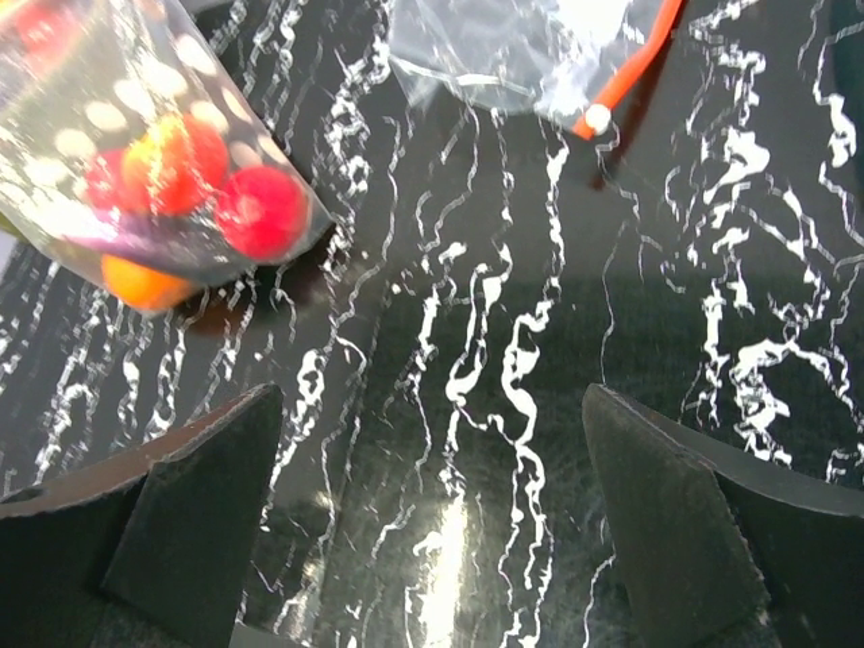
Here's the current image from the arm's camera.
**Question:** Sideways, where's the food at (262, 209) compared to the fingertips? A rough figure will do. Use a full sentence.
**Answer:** The arm's lateral step to align the jaws with the food at (262, 209) is 14 centimeters left.

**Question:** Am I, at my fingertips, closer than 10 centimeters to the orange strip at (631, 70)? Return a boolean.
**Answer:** false

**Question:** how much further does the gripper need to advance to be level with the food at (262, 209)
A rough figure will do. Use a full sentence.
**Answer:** The fingertips would draw even with the food at (262, 209) after a forward move of 27 centimeters.

